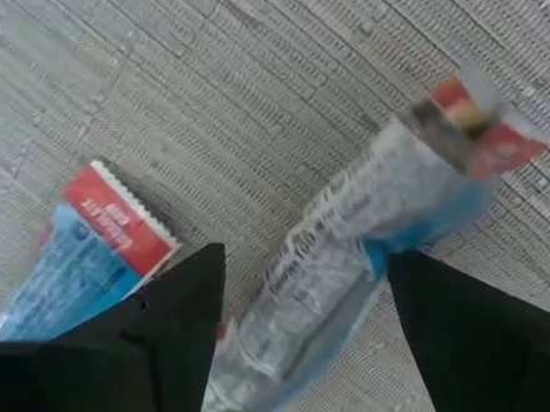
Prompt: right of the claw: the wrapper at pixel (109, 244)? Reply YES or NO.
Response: NO.

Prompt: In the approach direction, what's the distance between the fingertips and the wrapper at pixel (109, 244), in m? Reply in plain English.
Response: Looking down the gripper's axis, the fingertips are behind the wrapper at pixel (109, 244) by 0.012m.

